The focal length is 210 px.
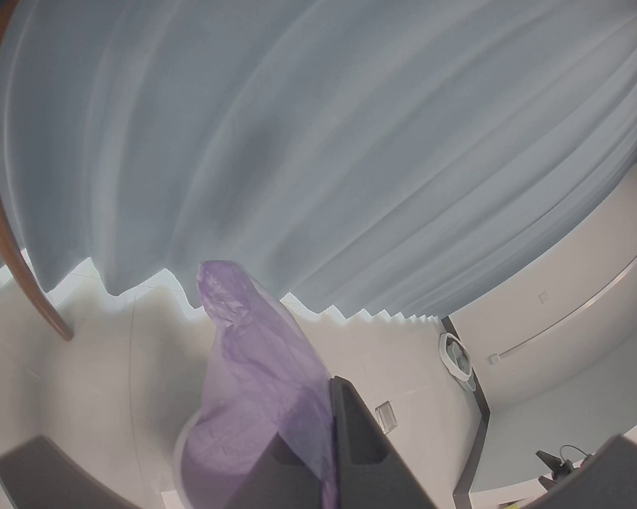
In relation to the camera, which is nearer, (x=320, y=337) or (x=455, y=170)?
(x=455, y=170)

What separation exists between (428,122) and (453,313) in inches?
72.13

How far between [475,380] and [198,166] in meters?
2.233

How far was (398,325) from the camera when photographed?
1.150m

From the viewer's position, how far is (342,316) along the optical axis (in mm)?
891

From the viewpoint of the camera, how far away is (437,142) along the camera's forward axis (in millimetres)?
322

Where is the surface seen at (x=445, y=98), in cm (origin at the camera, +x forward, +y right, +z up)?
(27.9, 21.3, 27.4)

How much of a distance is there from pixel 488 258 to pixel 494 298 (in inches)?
36.70

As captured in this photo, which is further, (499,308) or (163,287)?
(499,308)

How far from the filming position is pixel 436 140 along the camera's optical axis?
1.053ft

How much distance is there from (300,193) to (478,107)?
369mm

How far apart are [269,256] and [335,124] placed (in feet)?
1.204

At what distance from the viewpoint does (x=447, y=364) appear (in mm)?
1216

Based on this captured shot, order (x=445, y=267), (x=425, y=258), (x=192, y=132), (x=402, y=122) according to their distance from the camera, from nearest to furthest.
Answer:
(x=192, y=132) → (x=402, y=122) → (x=425, y=258) → (x=445, y=267)

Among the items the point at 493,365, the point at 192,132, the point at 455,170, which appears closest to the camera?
the point at 192,132

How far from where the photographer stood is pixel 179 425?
0.304 meters

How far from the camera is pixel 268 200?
0.296 metres

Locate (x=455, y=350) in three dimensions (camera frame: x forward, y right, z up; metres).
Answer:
(1.395, 1.115, -0.758)

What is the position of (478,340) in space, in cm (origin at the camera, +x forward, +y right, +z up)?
(142.1, 138.2, -71.3)

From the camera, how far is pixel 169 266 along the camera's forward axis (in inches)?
17.42

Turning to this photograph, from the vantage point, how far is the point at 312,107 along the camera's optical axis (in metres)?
0.227

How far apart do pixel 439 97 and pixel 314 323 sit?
29.60 inches

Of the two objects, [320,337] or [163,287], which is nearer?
[163,287]
